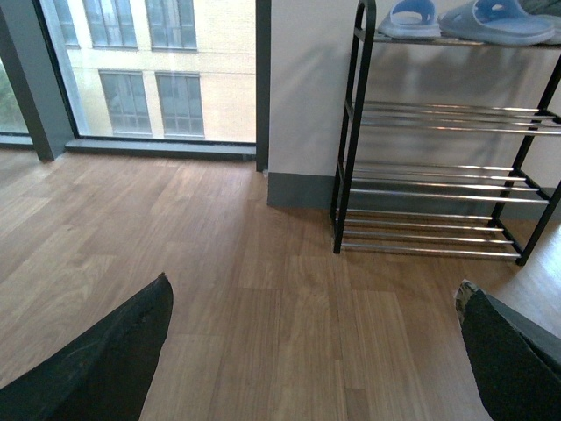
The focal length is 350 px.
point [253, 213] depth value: 1082 millimeters
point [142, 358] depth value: 82 millimeters
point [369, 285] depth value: 813 millimeters
